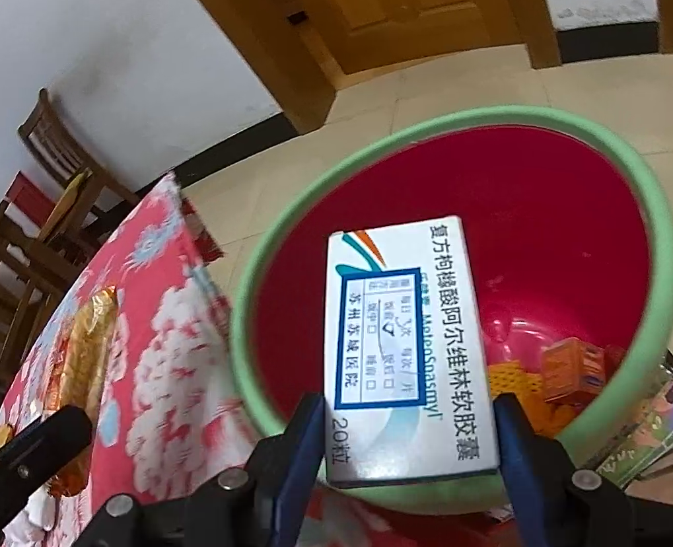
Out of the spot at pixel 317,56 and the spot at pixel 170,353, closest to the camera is the spot at pixel 170,353.
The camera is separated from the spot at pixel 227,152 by one hundred sixty-eight centimetres.
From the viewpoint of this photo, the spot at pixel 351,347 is twelve centimetres away.
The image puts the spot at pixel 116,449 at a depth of twenty-four centimetres.
